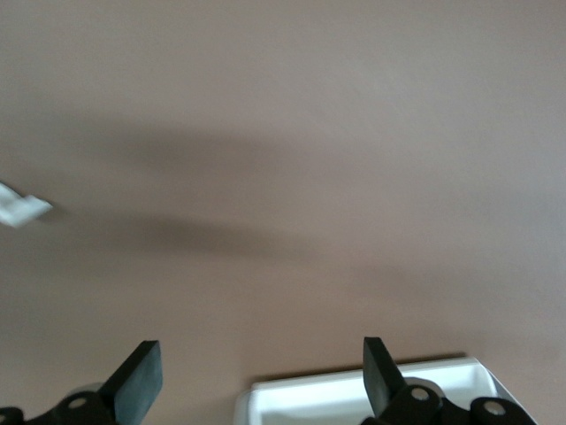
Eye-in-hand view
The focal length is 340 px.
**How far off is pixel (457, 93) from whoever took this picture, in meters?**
0.305 meters.

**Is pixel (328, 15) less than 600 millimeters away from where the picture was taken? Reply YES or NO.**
YES.

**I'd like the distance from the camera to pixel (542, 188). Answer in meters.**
0.335 meters.

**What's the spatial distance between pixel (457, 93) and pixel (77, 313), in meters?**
0.421 meters.

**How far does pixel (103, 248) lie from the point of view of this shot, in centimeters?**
32.5 centimeters.

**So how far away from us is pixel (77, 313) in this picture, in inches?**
13.5 inches.

